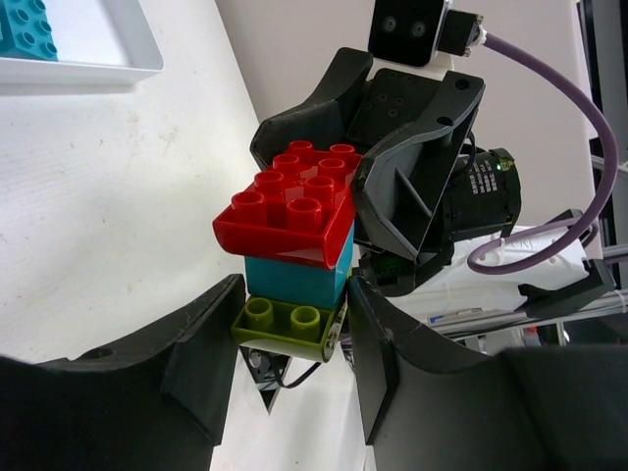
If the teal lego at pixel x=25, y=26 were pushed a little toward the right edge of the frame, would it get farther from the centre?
no
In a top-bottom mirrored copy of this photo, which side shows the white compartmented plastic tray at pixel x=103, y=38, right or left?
left
